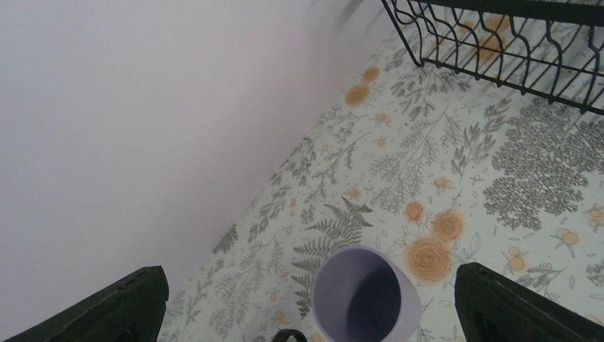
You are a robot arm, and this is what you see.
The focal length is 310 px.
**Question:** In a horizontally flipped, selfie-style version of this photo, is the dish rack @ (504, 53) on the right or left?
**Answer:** left

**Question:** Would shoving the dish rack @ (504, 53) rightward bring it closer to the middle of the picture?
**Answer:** no

